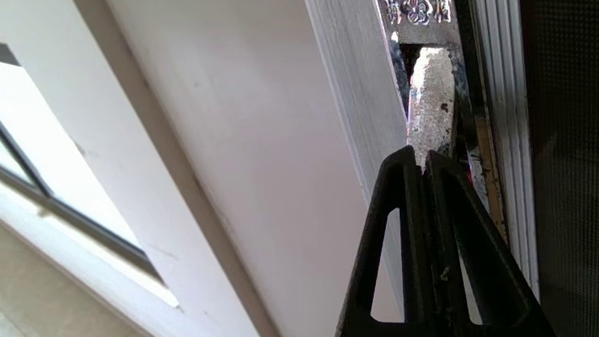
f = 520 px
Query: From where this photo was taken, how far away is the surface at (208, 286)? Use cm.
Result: Along the camera's viewing axis, the surface at (208, 286) is 112.8 cm out.
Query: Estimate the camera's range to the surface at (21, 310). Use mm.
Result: From where the picture was taken, the surface at (21, 310) is about 2555 mm away.
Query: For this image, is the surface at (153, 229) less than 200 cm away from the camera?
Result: yes
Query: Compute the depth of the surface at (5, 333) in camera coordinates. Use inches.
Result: The camera sees the surface at (5, 333) at a depth of 96.8 in.
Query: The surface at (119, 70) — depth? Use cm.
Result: The depth of the surface at (119, 70) is 80.9 cm.
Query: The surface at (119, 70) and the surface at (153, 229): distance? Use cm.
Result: The actual distance between the surface at (119, 70) and the surface at (153, 229) is close to 42.8 cm.
